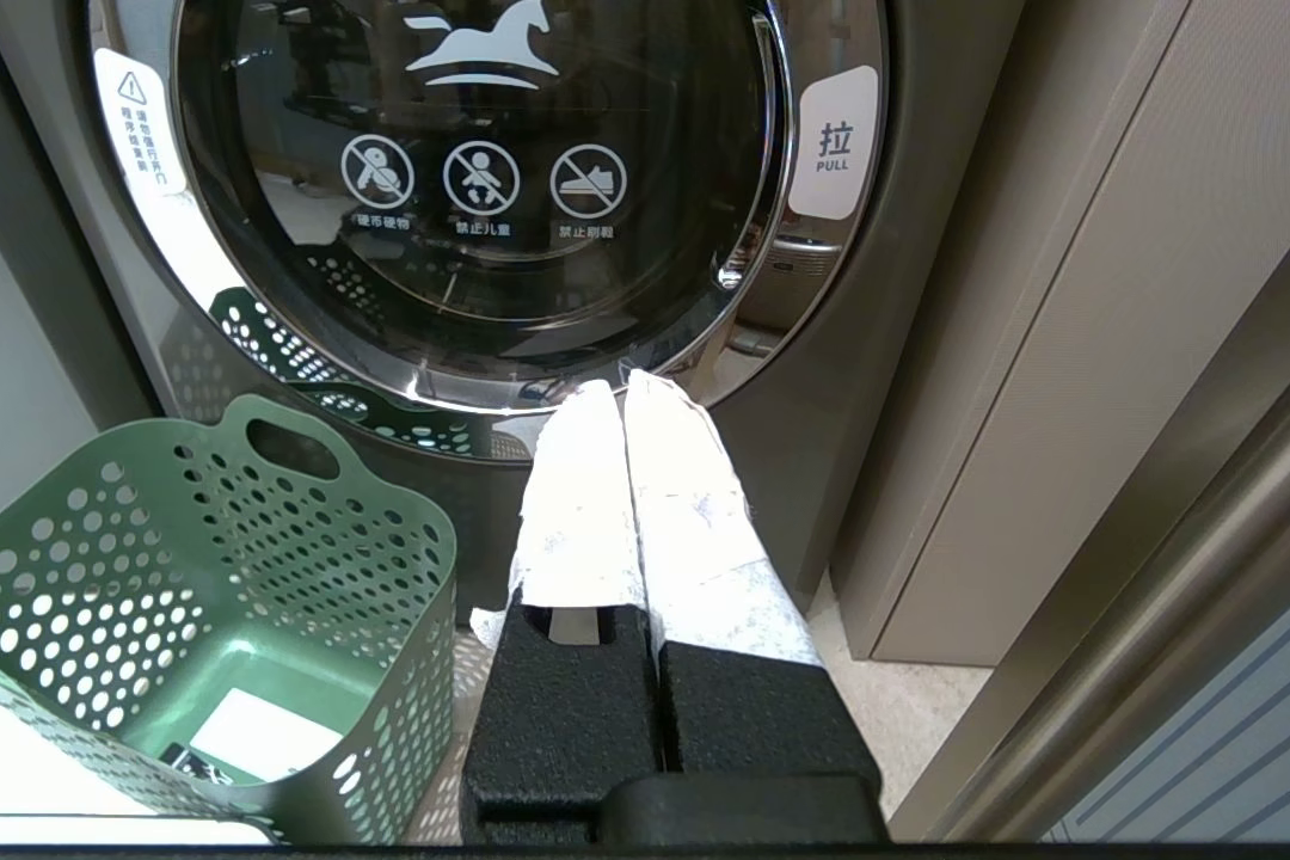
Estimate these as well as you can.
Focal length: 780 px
Before I go further, how long is the white label seen at <837, 105>?
Looks like 9 centimeters.
If you stretched a string from the green laundry basket seen at <196, 604> straight to the machine seen at <444, 207>, how long would it be?
Estimated: 56 centimeters.
Tell me the width of the white label seen at <837, 105> in the real world.
5 centimeters or so.
